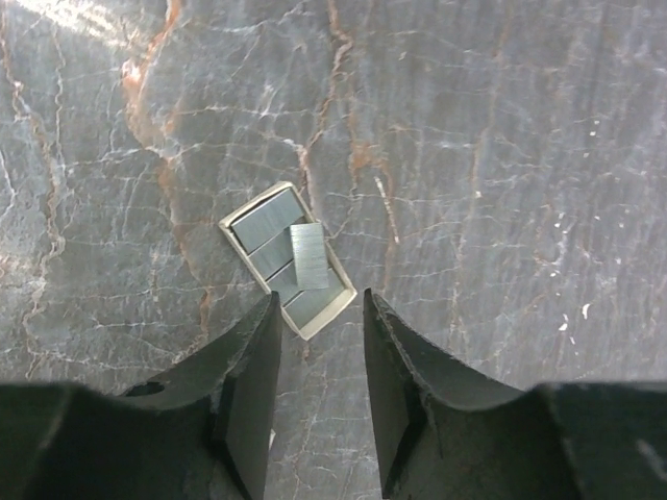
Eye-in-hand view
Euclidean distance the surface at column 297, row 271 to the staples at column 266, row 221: 2.6 cm
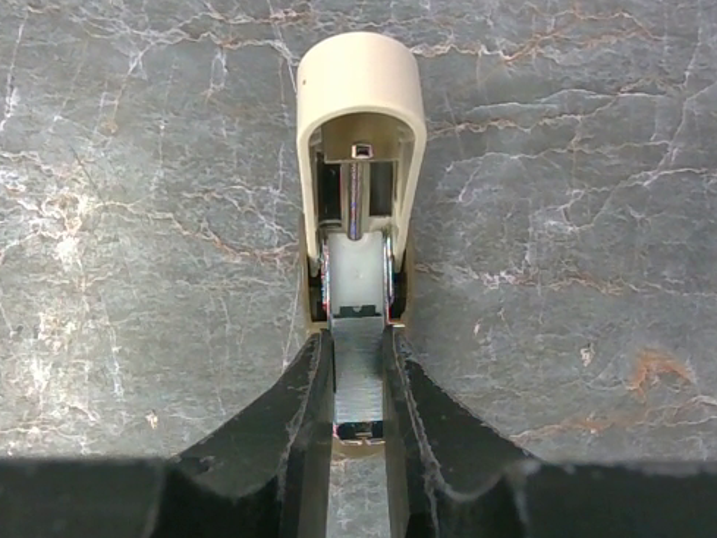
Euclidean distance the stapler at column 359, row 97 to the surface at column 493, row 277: 8.9 cm
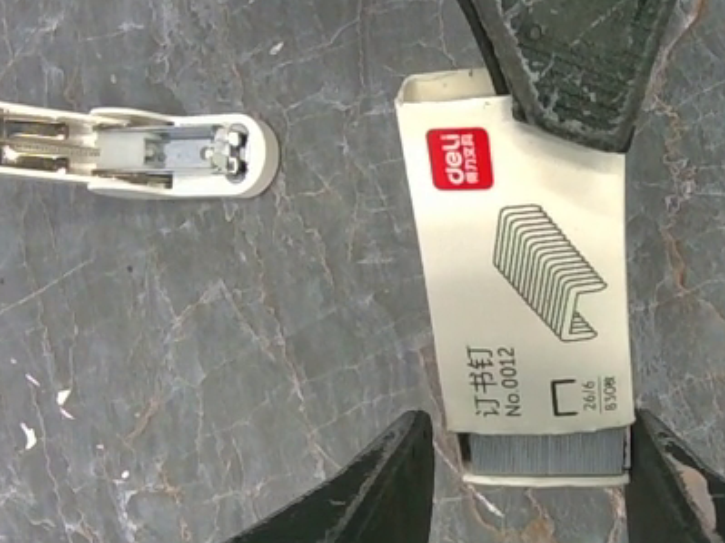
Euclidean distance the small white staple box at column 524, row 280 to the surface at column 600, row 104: 2.8 cm
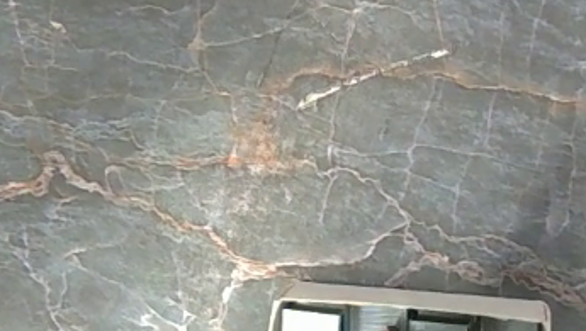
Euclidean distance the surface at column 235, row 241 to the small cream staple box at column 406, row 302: 4.0 cm
